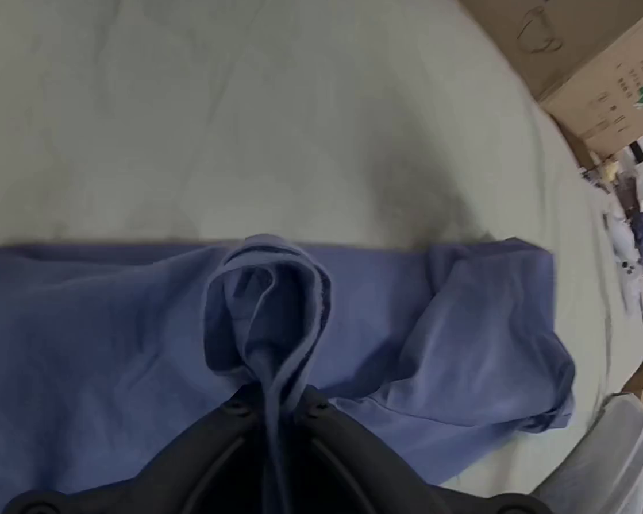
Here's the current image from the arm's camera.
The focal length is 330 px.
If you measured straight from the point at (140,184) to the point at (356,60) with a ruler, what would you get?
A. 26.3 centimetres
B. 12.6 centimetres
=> A. 26.3 centimetres
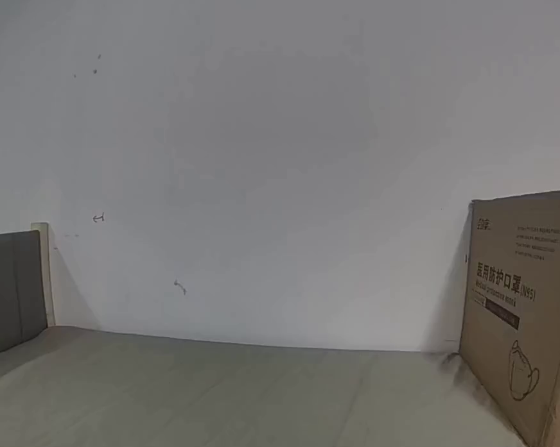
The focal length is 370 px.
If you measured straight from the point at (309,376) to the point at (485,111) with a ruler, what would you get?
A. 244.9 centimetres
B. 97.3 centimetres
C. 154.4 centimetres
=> B. 97.3 centimetres
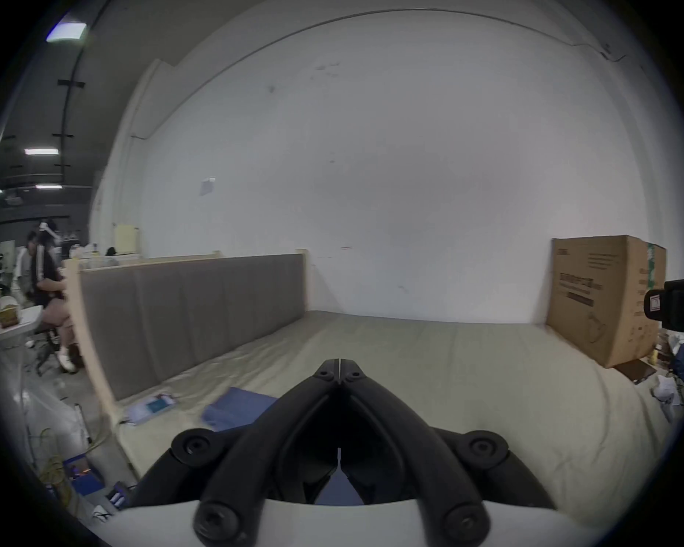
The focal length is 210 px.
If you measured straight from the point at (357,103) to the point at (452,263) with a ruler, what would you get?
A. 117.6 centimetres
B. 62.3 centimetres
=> A. 117.6 centimetres
